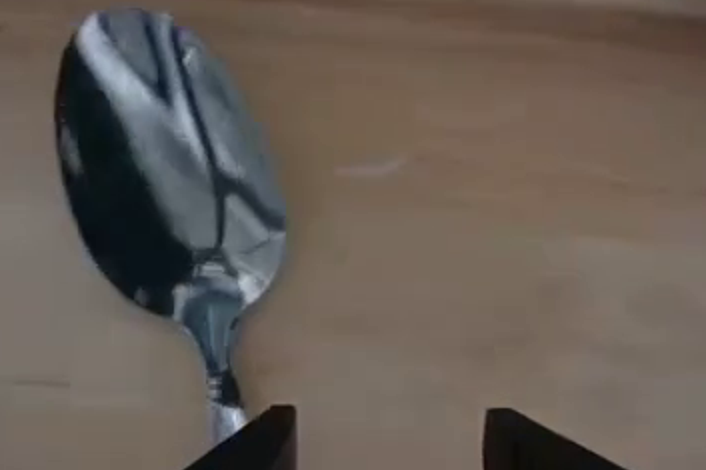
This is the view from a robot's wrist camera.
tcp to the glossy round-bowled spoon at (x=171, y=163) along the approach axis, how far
Roughly 29 millimeters
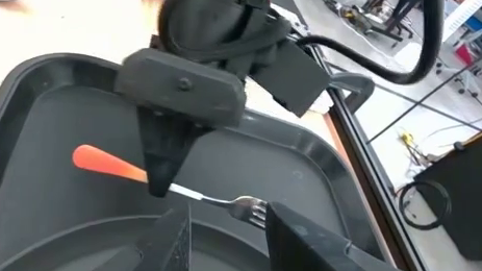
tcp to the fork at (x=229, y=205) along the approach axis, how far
Roughly 167 millimeters
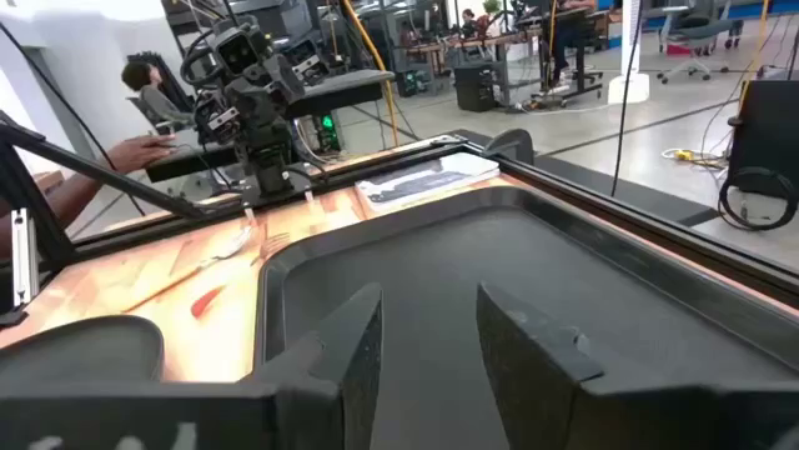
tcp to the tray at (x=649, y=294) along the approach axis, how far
Roughly 206 millimeters
